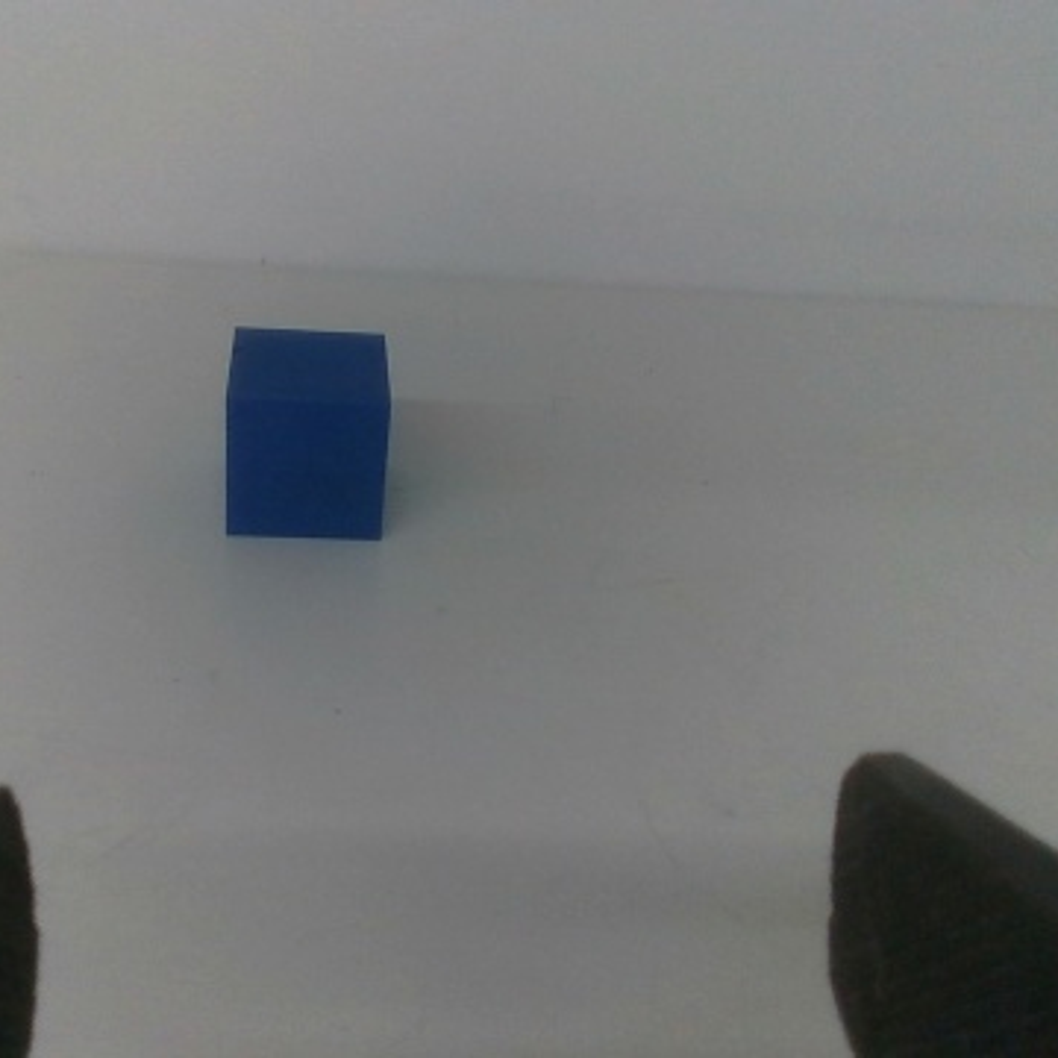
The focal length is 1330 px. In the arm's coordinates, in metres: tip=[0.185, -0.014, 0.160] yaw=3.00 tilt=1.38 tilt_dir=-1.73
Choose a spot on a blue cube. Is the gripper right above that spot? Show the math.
Blue cube: at (310, 433)
Going straight down, the gripper lands: below the picture
Error right in the picture ≈ -0.022 m
Error up in the picture ≈ 0.282 m
Picture right, in the arm's axes = (cos(yaw), sin(yaw)) = (cos(3.00), sin(3.00)) = (-0.990, 0.141)
Picture up, in the arm's axes = (-sin(yaw), cos(yaw)) = (-0.141, -0.990)
Move = error right × picture right + error up × picture up = -0.022 × (-0.990, 0.141) + 0.282 × (-0.141, -0.990) = (-0.018, -0.282) m
Goal = tip + move = (0.185, -0.014) + (-0.018, -0.282) = (0.167, -0.296) m
Distance to move = √((-0.018)² + (-0.282)²) = 0.283 m
Lined up (within 0.02 m)? 0.283 ≥ 0.02, so no
